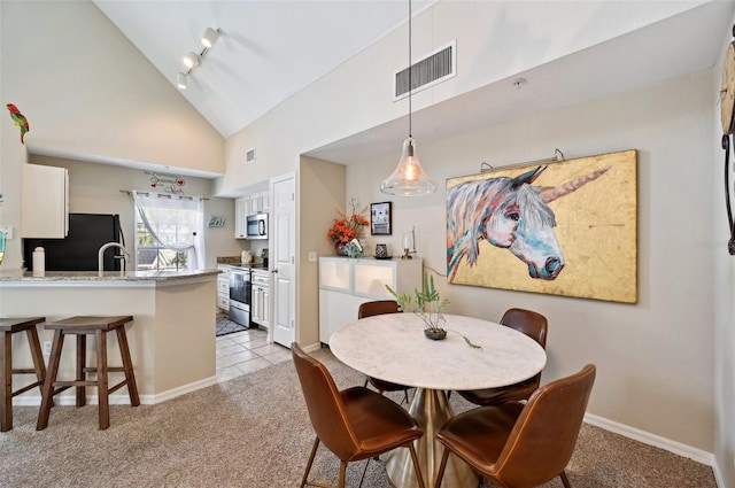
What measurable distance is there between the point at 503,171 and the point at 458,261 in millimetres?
923

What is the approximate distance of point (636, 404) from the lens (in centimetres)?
214

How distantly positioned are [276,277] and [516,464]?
3.61 meters

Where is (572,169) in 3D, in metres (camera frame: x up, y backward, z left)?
(0.57, -2.37, -1.57)

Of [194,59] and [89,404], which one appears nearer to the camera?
[89,404]

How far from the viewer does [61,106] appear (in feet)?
12.9

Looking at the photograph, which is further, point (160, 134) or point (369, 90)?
point (160, 134)

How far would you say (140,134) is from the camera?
4.56 m

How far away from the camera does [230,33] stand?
3467 mm

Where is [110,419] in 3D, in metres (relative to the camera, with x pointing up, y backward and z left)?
(-1.33, -2.33, 1.94)

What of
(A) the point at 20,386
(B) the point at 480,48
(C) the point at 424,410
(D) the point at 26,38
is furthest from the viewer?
(D) the point at 26,38

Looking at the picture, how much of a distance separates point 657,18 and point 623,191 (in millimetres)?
1033

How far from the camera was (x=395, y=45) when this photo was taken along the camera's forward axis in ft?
8.84

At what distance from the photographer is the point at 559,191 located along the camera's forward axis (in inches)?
95.7

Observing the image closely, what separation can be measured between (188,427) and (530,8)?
3.66 m

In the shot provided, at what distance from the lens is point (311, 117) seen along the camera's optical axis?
360cm

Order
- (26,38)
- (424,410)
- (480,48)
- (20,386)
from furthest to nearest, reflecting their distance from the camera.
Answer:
1. (26,38)
2. (20,386)
3. (480,48)
4. (424,410)

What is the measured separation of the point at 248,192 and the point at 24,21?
319 centimetres

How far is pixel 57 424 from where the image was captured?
7.43 ft

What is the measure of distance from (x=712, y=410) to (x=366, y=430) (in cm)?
217

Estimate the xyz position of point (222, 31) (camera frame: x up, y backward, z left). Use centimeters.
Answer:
(239, -348, 163)

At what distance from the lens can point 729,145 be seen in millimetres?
1539

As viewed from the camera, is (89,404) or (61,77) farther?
(61,77)
